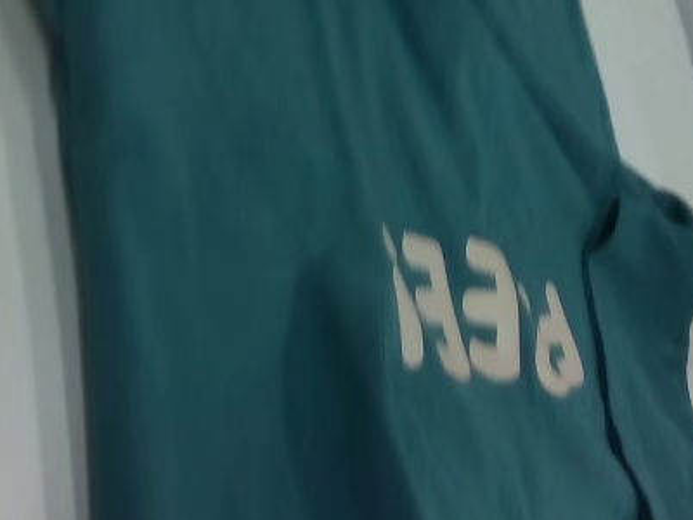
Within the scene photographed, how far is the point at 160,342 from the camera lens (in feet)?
0.789

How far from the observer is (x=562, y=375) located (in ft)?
1.512

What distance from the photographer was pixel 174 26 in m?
0.289

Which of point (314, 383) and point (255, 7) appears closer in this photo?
point (314, 383)

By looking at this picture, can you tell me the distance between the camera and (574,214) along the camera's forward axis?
0.536 m

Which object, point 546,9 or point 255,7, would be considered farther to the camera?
point 546,9

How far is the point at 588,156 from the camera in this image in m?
0.553

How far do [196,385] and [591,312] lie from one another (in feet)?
1.024

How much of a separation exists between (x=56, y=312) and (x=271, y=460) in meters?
0.071

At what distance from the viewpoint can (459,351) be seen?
0.387 m

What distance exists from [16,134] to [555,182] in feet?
1.111

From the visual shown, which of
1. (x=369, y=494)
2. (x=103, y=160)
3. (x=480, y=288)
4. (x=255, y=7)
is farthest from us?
(x=480, y=288)

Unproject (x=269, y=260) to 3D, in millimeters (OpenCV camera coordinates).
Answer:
(-21, 0, 294)

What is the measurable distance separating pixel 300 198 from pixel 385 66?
0.352 ft

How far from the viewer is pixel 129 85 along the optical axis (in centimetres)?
25.3

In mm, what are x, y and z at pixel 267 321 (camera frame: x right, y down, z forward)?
(-21, 17, 284)

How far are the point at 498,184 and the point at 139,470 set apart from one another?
0.884ft

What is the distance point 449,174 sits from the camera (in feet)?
1.379

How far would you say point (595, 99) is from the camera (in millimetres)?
656

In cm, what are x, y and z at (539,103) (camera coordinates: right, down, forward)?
(9.2, -7.6, 51.6)

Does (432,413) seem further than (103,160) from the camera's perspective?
Yes

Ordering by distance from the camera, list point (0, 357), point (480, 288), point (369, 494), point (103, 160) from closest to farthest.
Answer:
point (0, 357) < point (103, 160) < point (369, 494) < point (480, 288)

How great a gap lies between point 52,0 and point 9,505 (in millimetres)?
119
